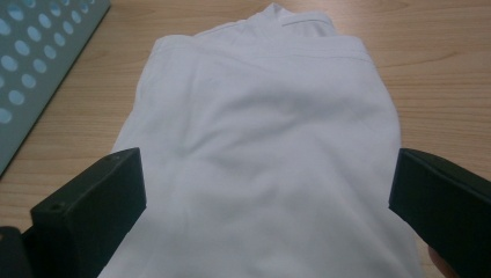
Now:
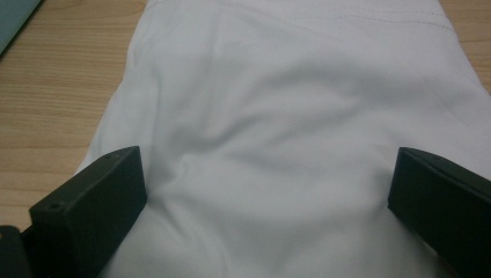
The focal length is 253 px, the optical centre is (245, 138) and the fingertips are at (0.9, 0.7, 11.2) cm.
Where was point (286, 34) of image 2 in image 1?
[245, 71]
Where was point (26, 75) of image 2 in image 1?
[68, 109]
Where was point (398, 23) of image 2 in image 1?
[327, 59]
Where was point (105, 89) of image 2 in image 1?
[121, 116]
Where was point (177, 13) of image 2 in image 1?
[170, 60]
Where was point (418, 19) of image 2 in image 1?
[342, 55]
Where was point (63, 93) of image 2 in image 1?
[92, 120]
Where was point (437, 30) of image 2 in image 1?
[356, 63]
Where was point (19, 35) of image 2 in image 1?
[63, 80]
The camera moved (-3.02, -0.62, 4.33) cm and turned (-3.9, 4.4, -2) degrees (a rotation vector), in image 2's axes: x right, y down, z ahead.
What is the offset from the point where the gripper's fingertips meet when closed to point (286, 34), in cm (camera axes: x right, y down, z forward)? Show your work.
Match in image 1: (245, 71)
Lens distortion: small
Corrected for the turn = (245, 71) rotated by (3.9, -4.4, 2) degrees = (228, 52)
Parallax in x = 228 - 286 = -58 px
Pixels from centre = 228 - 245 = -17 px
Depth = (focal length * move right - pixels from centre * move ahead) / parallax = (253 * (-3.02) - (-17) * 4.33) / (-58) = (-764.06 - (-73.61)) / (-58) = -690.45 / (-58) = 11.9 cm
Right of the camera = (x - centre x) * depth / focal length = (286 - 245) * 11.9 / 253 = 1.9 cm
Down from the camera = (y - centre y) * depth / focal length = (34 - 138) * 11.9 / 253 = -4.9 cm
Offset = (right, down, depth) - fingertips = (1.9, -4.9, 11.9) - (0.9, 0.7, 11.2) = (1.0, -5.6, 0.7) cm
Would the fingertips close on that exact spot? no
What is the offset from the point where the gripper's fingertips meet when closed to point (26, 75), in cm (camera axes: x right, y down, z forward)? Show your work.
Match in image 1: (68, 109)
Lens distortion: small
Corrected for the turn = (68, 109) rotated by (3.9, -4.4, 2) degrees = (37, 82)
Parallax in x = 37 - 26 = 11 px
Pixels from centre = 37 - 245 = -208 px
Depth = (focal length * move right - pixels from centre * move ahead) / parallax = (253 * (-3.02) - (-208) * 4.33) / 11 = (-764.06 - (-900.64)) / 11 = 136.58 / 11 = 12.4 cm
Right of the camera ~ -10.9 cm
Down from the camera ~ -3.1 cm
Offset = (right, down, depth) - fingertips = (-10.9, -3.1, 12.4) - (0.9, 0.7, 11.2) = (-11.8, -3.8, 1.2) cm
Would the fingertips close on that exact spot? no
